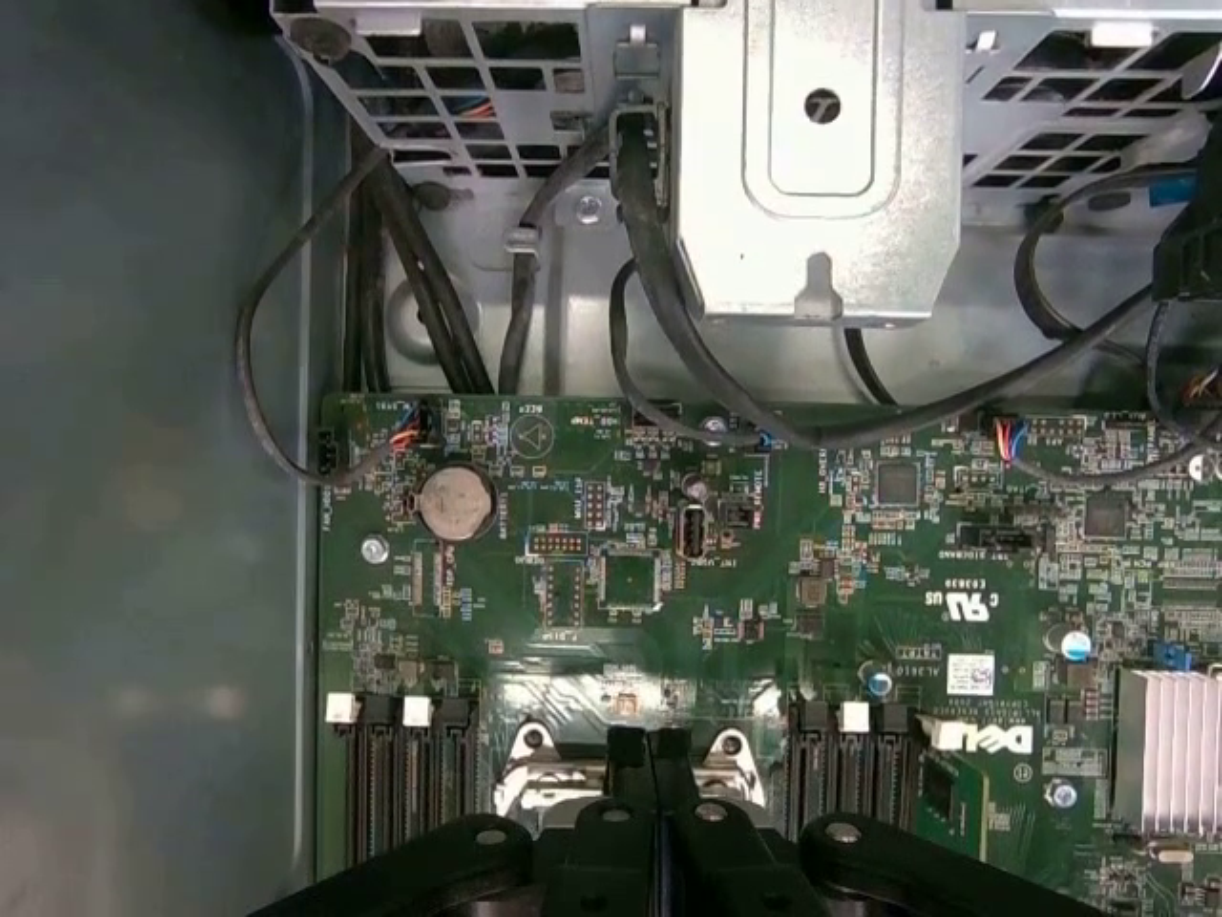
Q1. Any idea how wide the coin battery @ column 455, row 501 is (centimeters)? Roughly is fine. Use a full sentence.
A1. Measured across, the coin battery @ column 455, row 501 comes to 2 centimeters.

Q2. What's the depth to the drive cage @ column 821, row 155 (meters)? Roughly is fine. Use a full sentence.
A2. Measured from the camera, the drive cage @ column 821, row 155 is 0.13 meters away.

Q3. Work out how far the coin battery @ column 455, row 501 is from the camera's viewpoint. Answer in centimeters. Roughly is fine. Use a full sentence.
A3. The coin battery @ column 455, row 501 has a depth from the camera of 21 centimeters.

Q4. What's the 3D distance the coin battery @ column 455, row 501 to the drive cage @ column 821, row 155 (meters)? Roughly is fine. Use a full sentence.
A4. A string stretched from the coin battery @ column 455, row 501 to the drive cage @ column 821, row 155 would measure 0.13 meters.

